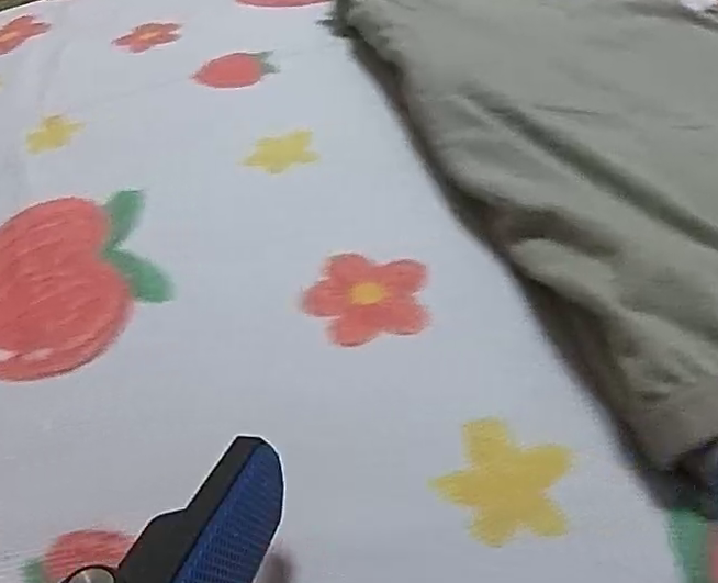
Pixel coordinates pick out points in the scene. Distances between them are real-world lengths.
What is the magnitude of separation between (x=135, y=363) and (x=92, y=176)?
9.8cm

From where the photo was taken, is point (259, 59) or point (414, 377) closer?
point (414, 377)

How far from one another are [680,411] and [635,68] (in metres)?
0.201

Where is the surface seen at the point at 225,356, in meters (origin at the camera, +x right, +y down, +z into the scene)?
(-0.036, 0.017, 0.182)

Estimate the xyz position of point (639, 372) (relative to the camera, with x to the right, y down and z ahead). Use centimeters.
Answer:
(6.8, 2.0, 15.5)

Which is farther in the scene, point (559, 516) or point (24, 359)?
point (24, 359)

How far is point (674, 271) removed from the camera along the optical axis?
0.173 metres

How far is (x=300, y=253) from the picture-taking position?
0.692 feet

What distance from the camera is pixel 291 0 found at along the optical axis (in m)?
0.350

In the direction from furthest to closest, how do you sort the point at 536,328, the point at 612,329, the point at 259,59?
the point at 259,59 → the point at 536,328 → the point at 612,329

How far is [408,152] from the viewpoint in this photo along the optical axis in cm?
24.8

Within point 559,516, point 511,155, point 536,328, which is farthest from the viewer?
point 511,155

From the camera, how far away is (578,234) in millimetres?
188

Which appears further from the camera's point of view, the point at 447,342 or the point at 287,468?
the point at 447,342

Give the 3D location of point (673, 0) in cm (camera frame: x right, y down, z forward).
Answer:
(17.2, -16.7, 32.8)

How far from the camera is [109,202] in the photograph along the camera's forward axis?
0.232 meters

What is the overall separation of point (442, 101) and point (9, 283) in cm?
16.5

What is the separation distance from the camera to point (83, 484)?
0.153 metres

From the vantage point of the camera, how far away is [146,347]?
0.604 ft

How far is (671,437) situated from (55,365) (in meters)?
0.164

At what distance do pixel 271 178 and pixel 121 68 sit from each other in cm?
12.9

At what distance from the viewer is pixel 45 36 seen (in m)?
0.340

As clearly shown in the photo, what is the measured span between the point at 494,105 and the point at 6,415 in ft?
0.628
